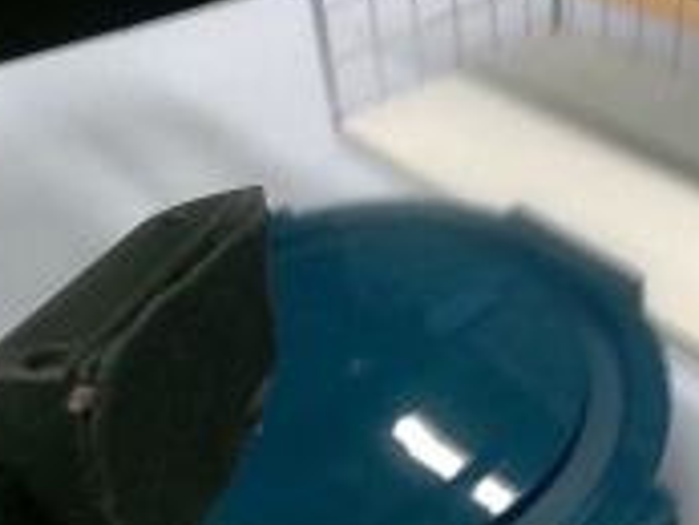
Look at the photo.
Distance from camera to the point at (111, 494): does it exceed 5.7 inches? (yes/no)
No.
Estimate how far from the lens the point at (204, 268) is. Measure in inches.
3.2
How far would I have to move to get from the point at (478, 522) to the point at (111, 494) in a straight line in inches?
4.8
